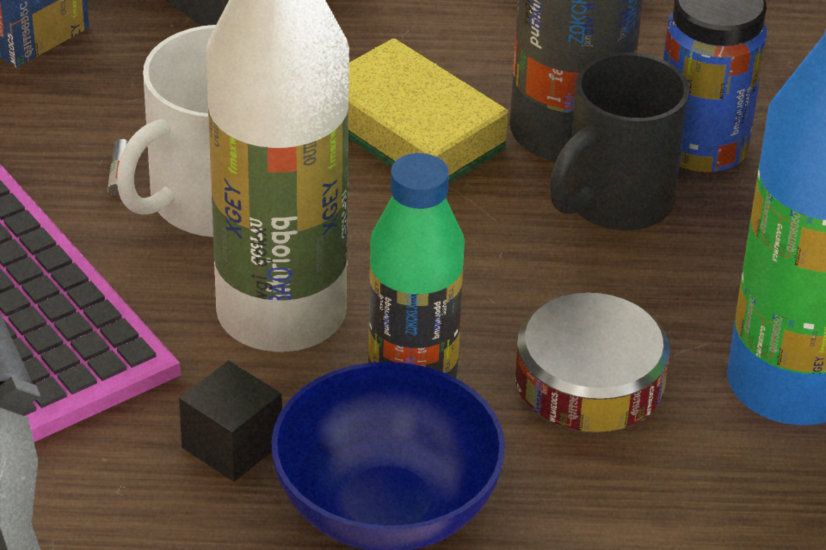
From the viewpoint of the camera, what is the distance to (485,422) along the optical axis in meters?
1.28

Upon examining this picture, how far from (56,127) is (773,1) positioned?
19.54 inches

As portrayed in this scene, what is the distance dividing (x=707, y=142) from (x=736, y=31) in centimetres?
8.3

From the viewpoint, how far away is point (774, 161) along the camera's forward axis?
4.085ft

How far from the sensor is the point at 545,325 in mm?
1348

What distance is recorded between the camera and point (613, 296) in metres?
1.37

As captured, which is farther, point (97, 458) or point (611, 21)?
point (611, 21)

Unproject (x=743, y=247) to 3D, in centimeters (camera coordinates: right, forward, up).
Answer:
(20.0, 145.5, 1.6)

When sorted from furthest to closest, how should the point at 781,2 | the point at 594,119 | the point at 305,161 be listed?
1. the point at 781,2
2. the point at 594,119
3. the point at 305,161

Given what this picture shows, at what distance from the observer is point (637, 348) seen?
1.34m

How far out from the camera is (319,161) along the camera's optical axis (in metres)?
1.29

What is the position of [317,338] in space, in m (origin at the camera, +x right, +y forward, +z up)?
(-0.055, 1.379, -0.036)

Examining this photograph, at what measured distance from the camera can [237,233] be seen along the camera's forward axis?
132.6cm

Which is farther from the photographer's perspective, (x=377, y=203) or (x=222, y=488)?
(x=377, y=203)

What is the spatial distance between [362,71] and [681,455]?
1.155 feet

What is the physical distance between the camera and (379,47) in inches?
60.73

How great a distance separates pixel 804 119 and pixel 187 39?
0.41 m

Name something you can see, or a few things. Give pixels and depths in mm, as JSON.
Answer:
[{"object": "sponge", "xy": [421, 111], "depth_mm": 1495}, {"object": "can", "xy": [591, 363], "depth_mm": 1326}]
